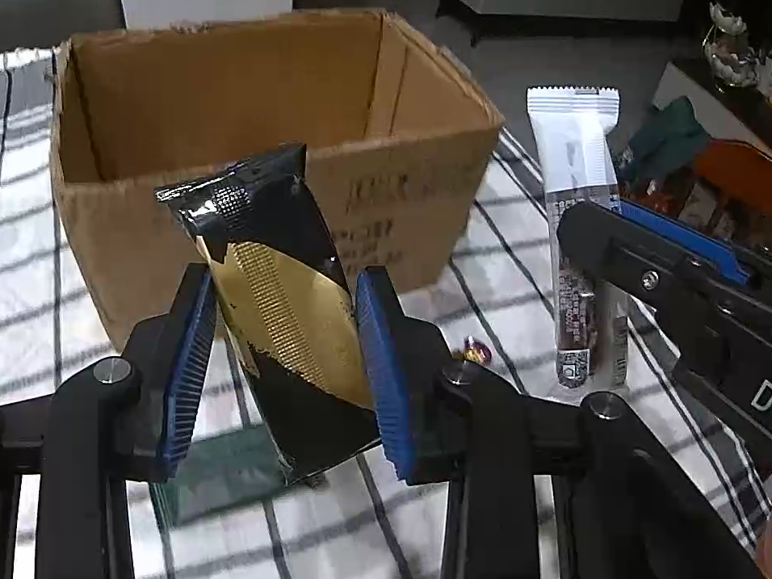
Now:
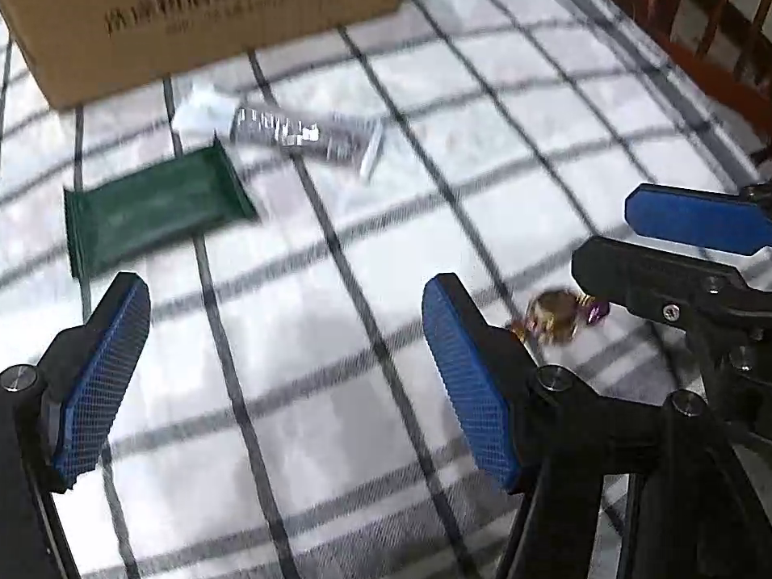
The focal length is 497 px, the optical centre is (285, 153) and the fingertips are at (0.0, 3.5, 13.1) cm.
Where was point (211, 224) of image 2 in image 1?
[278, 491]
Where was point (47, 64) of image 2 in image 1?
[119, 318]
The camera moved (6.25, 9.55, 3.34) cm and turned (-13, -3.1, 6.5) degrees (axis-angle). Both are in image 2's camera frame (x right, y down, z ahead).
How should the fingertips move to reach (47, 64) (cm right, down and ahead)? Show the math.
Match in image 1: (119, 318)
Lens distortion: too large to triangulate
Depth by eye: about 25.2 cm
Right of the camera: about -13.3 cm
Down from the camera: about -5.0 cm
Offset = (right, down, depth) - fingertips = (-13.3, -5.0, 25.2) - (0.0, 3.5, 13.1) = (-13.3, -8.5, 12.1) cm
Between the fingers? no
